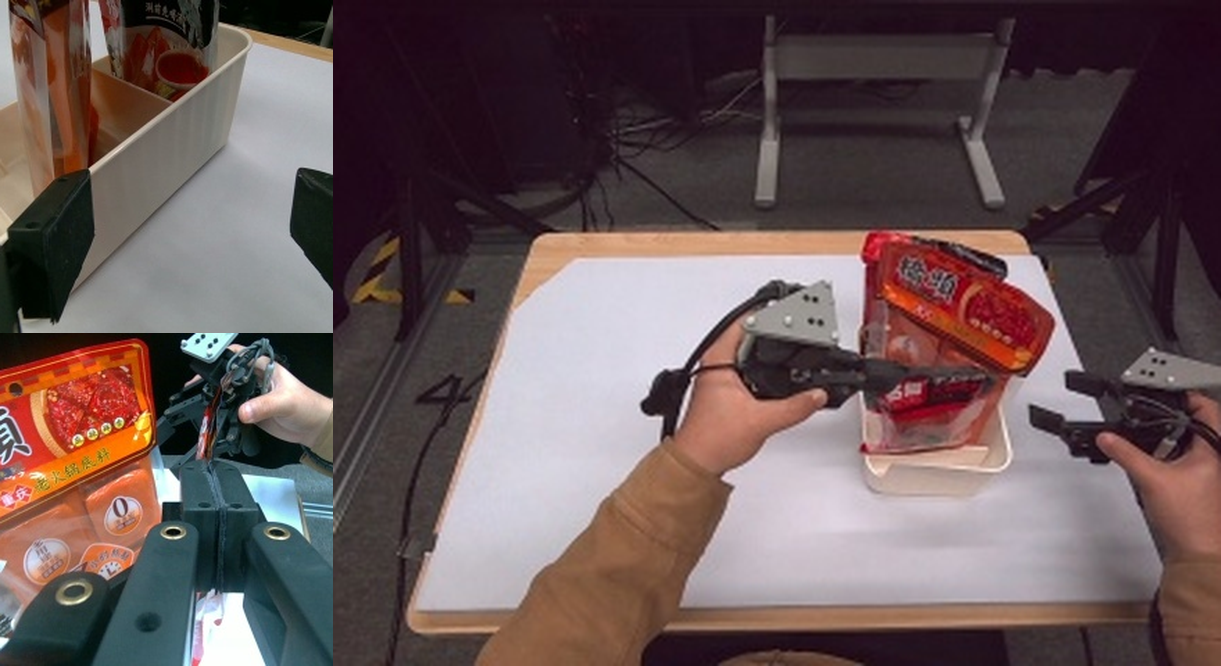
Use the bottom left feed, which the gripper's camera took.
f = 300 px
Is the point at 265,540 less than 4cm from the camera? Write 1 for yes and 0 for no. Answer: 0
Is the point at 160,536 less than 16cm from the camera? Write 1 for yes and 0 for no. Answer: 1
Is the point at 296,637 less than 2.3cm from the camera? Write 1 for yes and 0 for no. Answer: 0
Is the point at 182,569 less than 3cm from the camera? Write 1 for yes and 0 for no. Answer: 0
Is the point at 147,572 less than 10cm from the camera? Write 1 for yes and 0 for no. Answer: 1
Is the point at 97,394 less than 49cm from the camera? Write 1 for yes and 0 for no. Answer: 1
